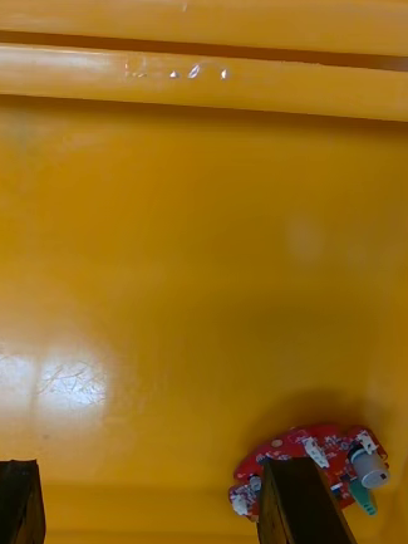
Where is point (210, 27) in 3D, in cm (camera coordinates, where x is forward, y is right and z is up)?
(14.3, 0.2, 7.3)

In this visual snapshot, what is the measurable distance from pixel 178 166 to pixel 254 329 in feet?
0.312

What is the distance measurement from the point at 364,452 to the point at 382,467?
0.43 inches

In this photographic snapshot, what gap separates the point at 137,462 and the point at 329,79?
0.234 meters

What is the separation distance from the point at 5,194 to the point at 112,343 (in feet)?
0.307

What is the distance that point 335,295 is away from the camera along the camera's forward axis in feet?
0.853

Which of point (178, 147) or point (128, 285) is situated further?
point (128, 285)

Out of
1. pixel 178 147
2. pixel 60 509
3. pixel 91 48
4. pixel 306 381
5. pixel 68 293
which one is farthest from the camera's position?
pixel 60 509

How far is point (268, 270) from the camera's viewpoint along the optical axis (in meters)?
0.250

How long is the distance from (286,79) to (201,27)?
31mm

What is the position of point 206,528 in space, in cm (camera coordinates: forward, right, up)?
(32.0, 0.1, -16.1)

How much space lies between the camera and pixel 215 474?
302 mm

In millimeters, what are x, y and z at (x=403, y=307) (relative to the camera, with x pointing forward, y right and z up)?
(268, 103, -18)

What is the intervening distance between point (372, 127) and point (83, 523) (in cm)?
28.0

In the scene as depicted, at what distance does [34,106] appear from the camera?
0.204 m

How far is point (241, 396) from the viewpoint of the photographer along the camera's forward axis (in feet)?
0.919

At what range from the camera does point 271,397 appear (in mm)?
283

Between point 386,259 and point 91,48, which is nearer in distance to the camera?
point 91,48

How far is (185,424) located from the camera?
284 millimetres

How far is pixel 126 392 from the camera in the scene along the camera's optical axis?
27.1 centimetres

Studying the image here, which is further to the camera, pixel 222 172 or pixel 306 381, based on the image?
pixel 306 381

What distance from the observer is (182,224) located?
0.234m

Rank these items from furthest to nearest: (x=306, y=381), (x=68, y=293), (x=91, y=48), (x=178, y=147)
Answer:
1. (x=306, y=381)
2. (x=68, y=293)
3. (x=178, y=147)
4. (x=91, y=48)
